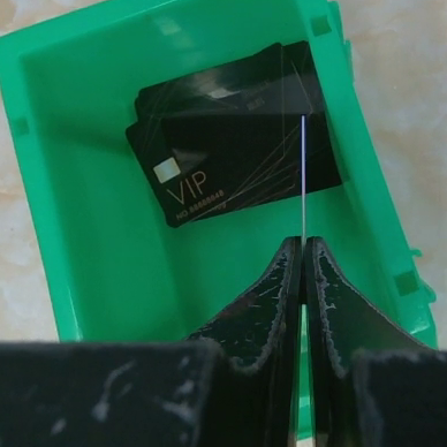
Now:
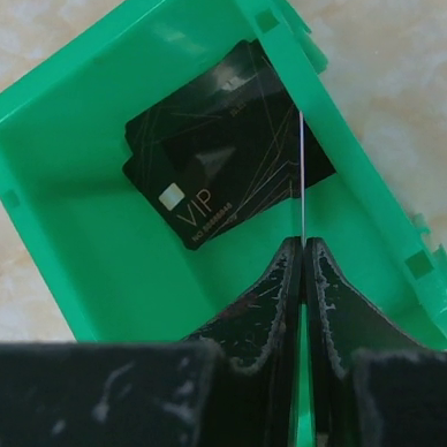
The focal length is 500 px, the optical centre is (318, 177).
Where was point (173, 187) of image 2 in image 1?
[171, 161]
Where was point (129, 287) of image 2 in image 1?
[108, 245]
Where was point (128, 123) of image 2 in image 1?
[143, 90]
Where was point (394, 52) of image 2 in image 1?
[411, 92]
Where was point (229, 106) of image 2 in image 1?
[247, 99]
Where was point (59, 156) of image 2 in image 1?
[73, 99]
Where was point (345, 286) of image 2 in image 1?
on the gripper
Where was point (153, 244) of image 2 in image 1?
[136, 212]
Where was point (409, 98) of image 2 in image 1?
[414, 137]
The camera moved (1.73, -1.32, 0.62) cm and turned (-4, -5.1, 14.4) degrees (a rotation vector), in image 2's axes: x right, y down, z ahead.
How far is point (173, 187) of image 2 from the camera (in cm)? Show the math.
In image 1: (171, 161)
Lens distortion: small
Corrected for the turn = (171, 161) rotated by (4, 5.1, -14.4) degrees = (214, 158)
Shift in x = 214 - 173 = 41 px
Pixels from centre = 214 - 318 = -104 px
Depth = (focal length × move right - pixels from centre × move ahead) / shift = (500 × 1.73 - (-104) × 0.62) / 41 = (865 - (-64.48)) / 41 = 929.48 / 41 = 22.7 cm
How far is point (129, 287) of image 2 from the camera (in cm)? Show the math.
In image 1: (108, 245)
Lens distortion: small
Corrected for the turn = (108, 245) rotated by (4, 5.1, -14.4) degrees = (178, 251)
Shift in x = 178 - 129 = 49 px
Pixels from centre = 178 - 318 = -140 px
Depth = (focal length × move right - pixels from centre × move ahead) / shift = (500 × 1.73 - (-140) × 0.62) / 49 = (865 - (-86.8)) / 49 = 951.8 / 49 = 19.4 cm
